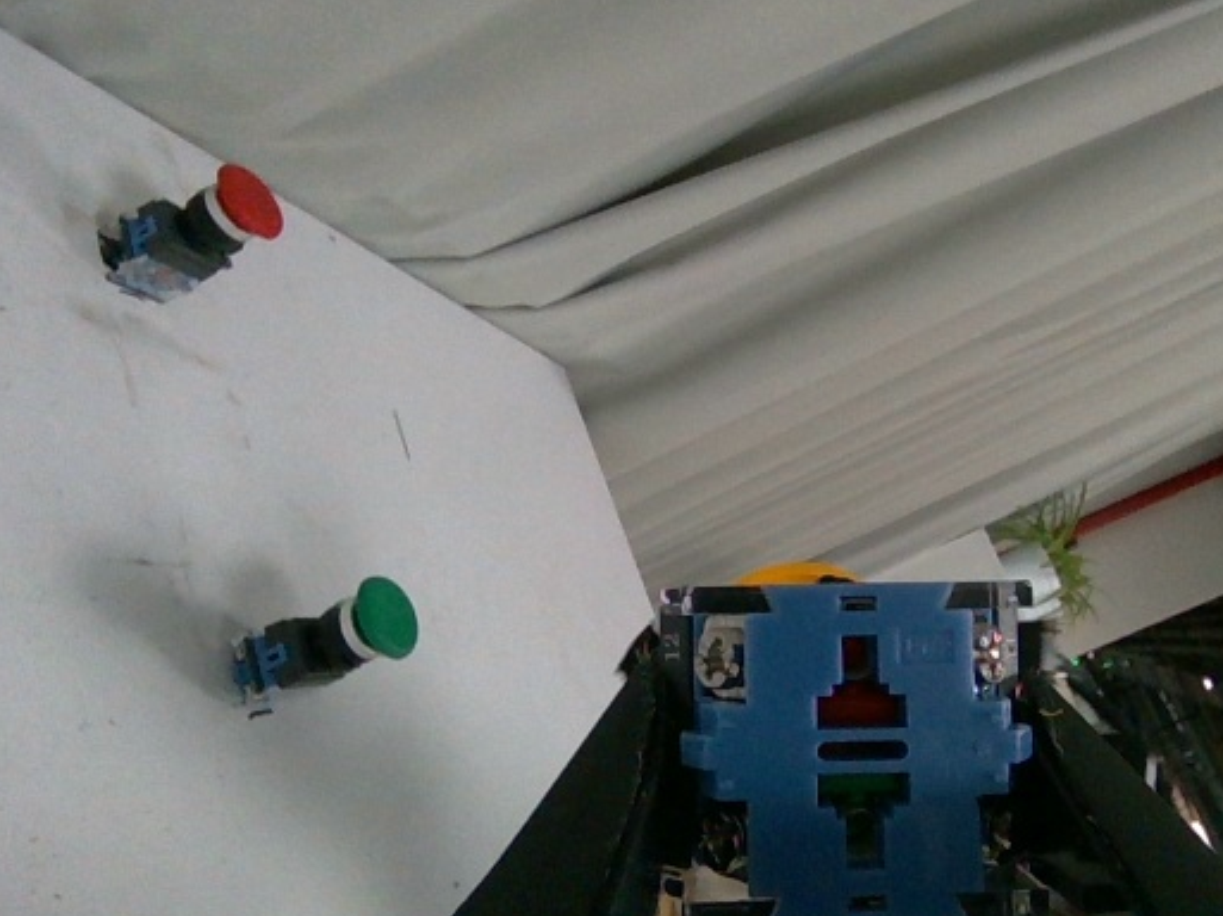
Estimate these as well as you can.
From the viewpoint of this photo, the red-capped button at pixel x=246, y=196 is 445 mm away.
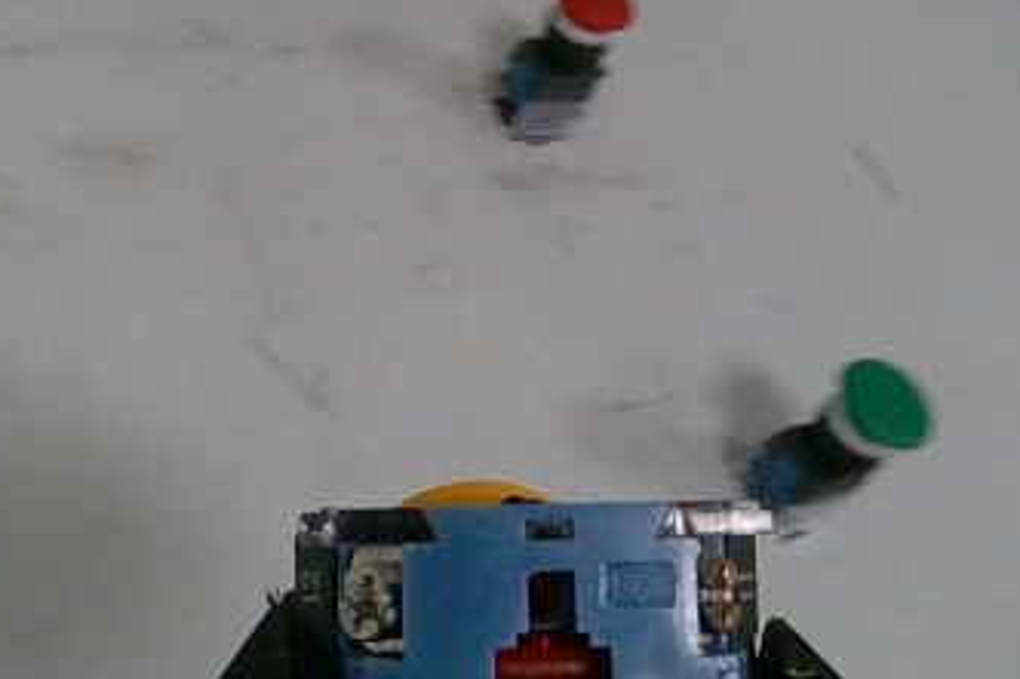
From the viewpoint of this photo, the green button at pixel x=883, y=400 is 434 mm away.
